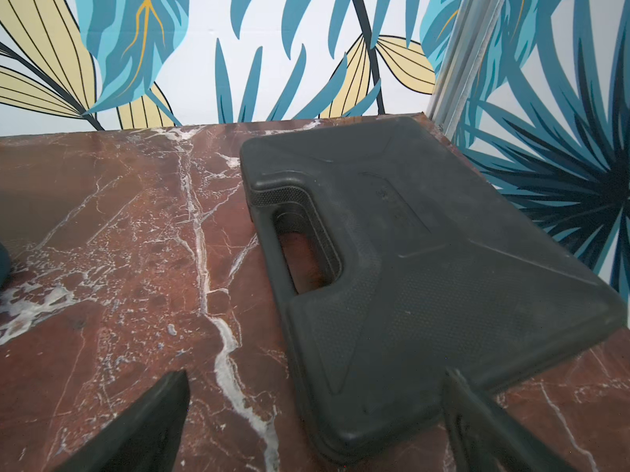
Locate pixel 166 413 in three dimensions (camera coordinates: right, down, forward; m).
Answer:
(-0.046, 0.051, 0.083)

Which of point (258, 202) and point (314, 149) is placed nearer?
point (258, 202)

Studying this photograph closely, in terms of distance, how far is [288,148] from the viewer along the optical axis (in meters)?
0.232

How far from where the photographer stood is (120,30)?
12.50 inches

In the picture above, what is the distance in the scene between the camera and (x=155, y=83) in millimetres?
361

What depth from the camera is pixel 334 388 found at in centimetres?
11.6

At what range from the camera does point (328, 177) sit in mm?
206

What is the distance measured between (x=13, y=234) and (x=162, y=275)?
0.155 metres

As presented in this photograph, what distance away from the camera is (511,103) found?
344 millimetres

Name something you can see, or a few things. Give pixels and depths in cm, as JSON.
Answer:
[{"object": "black case", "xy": [432, 266], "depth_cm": 15.6}]

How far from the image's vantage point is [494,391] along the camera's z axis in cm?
12.9

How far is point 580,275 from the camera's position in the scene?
0.515 ft

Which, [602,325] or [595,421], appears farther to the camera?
[595,421]

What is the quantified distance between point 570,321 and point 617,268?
0.192 meters

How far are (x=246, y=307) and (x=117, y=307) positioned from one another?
98mm

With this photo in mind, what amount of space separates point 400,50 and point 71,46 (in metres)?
0.433

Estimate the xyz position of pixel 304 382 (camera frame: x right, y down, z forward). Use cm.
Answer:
(-0.5, 6.2, 12.2)
